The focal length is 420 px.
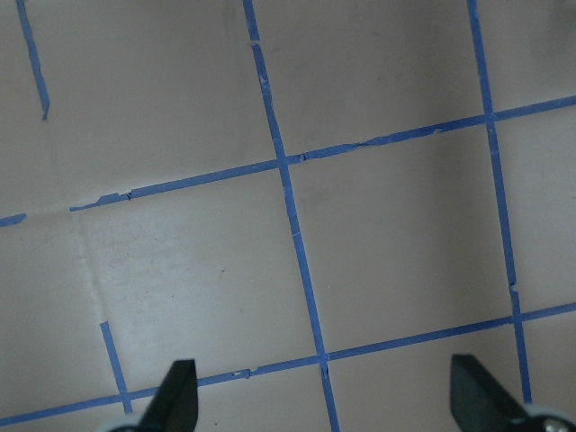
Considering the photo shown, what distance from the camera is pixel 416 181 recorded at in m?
0.476

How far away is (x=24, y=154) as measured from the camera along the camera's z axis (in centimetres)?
47.0

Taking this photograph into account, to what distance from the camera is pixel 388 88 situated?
0.461 meters

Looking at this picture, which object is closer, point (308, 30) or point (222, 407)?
point (308, 30)

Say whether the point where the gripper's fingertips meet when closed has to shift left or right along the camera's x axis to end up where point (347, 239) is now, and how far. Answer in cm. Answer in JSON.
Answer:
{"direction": "right", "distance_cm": 5.6}

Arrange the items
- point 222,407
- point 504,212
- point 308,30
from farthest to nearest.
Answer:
point 222,407
point 504,212
point 308,30

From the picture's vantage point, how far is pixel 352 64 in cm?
45.7

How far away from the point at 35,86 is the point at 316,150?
318 mm

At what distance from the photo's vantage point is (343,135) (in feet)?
1.537

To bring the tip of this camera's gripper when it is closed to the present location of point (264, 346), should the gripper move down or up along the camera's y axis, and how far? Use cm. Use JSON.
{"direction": "down", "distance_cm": 9.7}

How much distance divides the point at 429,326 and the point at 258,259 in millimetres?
221

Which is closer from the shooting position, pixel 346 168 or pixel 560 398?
pixel 346 168

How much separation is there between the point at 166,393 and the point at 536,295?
502 millimetres

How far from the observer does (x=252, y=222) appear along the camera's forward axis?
483mm

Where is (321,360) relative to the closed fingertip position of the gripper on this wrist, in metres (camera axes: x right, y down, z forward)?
(0.027, 0.115, 0.346)

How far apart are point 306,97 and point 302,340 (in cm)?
28.4

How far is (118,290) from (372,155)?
334mm

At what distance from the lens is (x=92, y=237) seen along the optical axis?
1.586ft

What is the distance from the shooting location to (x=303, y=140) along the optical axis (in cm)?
46.9

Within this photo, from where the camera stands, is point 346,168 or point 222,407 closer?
point 346,168

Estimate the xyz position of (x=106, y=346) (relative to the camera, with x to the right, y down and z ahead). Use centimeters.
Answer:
(-21.9, 15.6, 50.2)

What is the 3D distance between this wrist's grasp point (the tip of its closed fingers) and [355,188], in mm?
336

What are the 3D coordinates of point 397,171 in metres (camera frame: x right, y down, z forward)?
(0.123, -0.052, 0.474)

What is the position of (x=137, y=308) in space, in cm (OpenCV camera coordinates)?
(-18.0, 10.8, 49.6)

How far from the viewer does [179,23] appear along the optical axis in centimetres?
44.9

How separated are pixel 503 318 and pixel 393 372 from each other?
0.147 meters

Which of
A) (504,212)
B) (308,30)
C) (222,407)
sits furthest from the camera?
(222,407)
